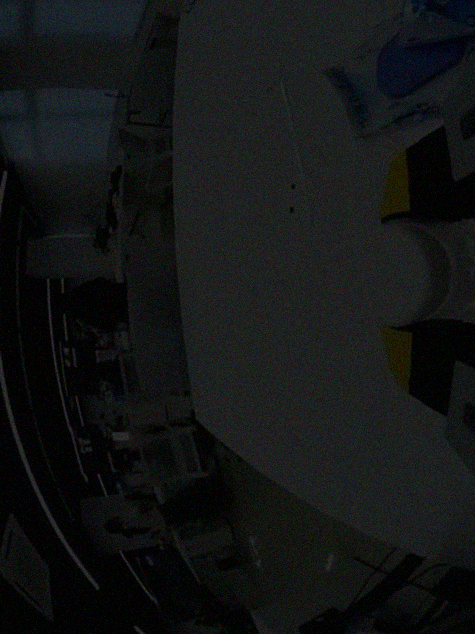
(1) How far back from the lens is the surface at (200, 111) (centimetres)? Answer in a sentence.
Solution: It's roughly 62.3 cm from the lens.
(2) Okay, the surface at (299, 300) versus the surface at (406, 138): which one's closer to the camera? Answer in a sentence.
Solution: The surface at (406, 138) is nearer.
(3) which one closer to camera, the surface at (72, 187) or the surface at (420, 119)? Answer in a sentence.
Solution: The surface at (420, 119) is nearer.
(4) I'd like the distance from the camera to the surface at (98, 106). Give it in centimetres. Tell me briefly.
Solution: Close to 236.0 cm.
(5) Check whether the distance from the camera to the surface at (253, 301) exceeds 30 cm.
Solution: yes
